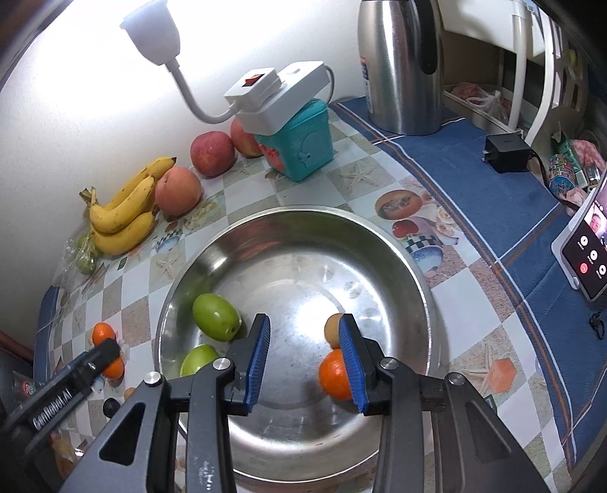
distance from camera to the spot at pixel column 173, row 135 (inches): 13.1
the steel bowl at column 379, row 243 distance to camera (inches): 6.9
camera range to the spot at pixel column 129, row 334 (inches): 9.1
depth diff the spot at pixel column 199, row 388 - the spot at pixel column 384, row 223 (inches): -6.2
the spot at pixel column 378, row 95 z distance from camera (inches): 10.4
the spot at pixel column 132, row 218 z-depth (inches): 11.6
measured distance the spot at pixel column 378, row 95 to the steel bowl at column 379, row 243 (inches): 9.8
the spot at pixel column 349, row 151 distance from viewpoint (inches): 11.4
